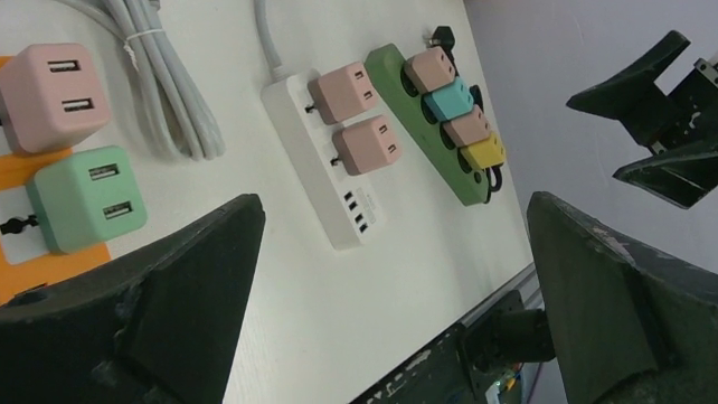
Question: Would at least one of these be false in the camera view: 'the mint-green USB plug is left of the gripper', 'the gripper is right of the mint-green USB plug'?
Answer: No.

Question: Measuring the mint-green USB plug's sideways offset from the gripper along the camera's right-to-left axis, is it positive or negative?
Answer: Positive.

